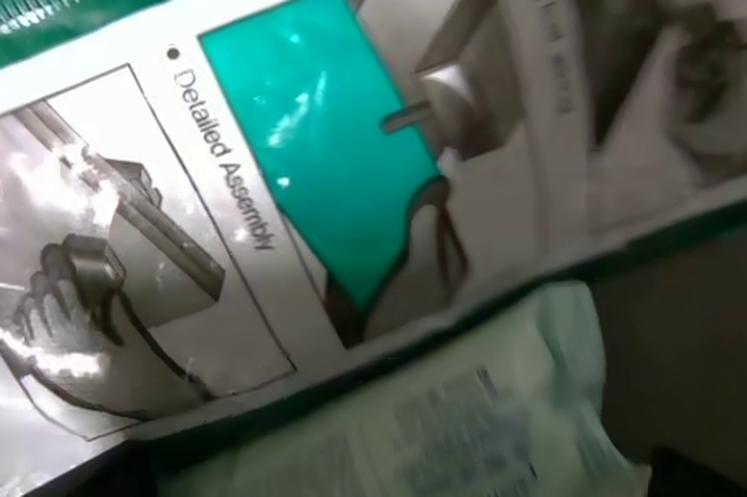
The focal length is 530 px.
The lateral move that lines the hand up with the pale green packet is 9mm right.
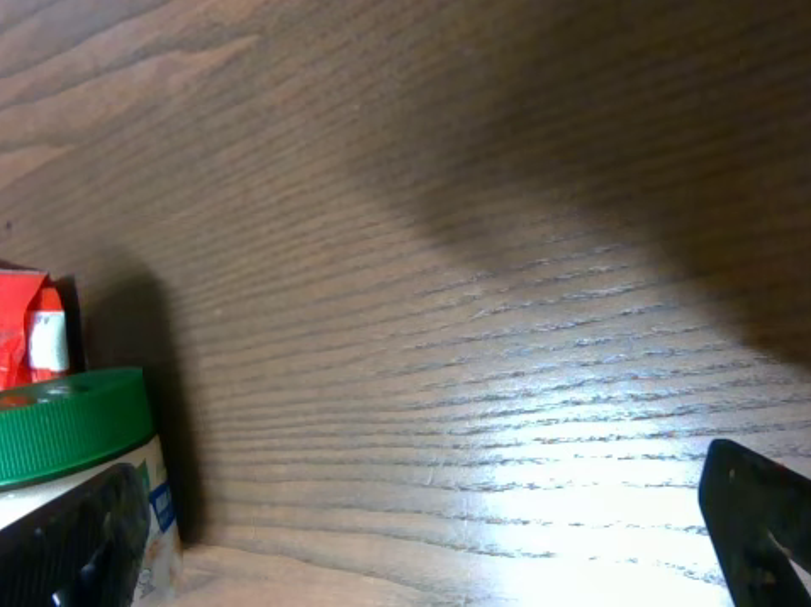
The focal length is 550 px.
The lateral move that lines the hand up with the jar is 117mm left.
